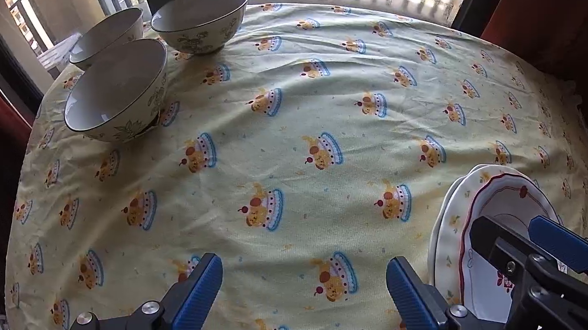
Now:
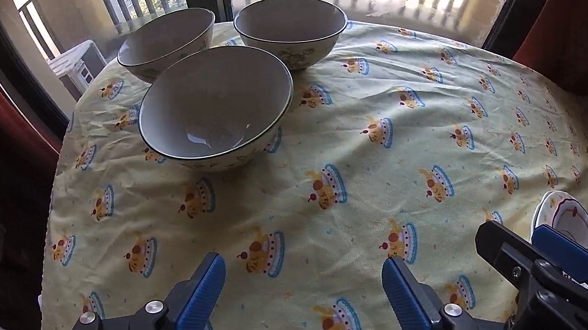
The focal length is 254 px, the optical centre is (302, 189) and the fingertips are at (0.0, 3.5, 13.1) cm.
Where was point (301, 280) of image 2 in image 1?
[166, 235]
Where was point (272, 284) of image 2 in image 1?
[144, 237]
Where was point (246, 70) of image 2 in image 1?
[142, 59]
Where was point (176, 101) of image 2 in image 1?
[96, 90]
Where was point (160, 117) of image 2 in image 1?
[82, 102]
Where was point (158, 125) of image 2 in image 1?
[79, 109]
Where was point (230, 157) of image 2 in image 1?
[108, 128]
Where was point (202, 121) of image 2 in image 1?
[111, 104]
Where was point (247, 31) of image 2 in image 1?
[159, 24]
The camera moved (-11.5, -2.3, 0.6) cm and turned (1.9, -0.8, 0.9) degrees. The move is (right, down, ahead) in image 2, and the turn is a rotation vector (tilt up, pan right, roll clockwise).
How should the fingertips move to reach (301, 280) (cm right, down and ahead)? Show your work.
Same point in image 1: (166, 235)
Lens distortion: too large to triangulate
Depth ≈ 19.0 cm
Right of the camera ≈ -0.1 cm
Down from the camera ≈ 7.2 cm
From the fingertips = (right, down, depth) - fingertips = (-0.1, 7.2, 19.0) - (0.0, 3.5, 13.1) = (-0.1, 3.7, 5.9) cm
Between the fingers? no
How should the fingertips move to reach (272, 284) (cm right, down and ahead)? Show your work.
Same point in image 1: (144, 237)
Lens distortion: too large to triangulate
Depth ≈ 18.7 cm
Right of the camera ≈ -2.4 cm
Down from the camera ≈ 7.4 cm
From the fingertips = (right, down, depth) - fingertips = (-2.4, 7.4, 18.7) - (0.0, 3.5, 13.1) = (-2.4, 3.9, 5.6) cm
Between the fingers? no
